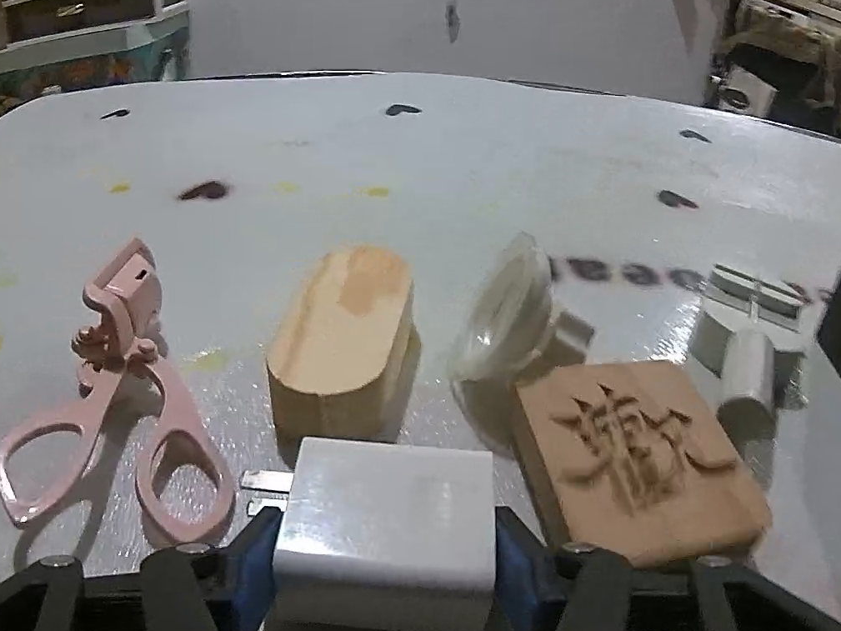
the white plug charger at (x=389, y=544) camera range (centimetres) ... 12.5
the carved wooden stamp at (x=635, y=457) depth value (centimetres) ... 17.0
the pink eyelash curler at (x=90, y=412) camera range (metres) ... 0.180
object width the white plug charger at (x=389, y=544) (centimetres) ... 4.5
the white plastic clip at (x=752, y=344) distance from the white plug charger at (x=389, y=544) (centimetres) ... 16.3
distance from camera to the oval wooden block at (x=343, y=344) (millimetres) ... 199
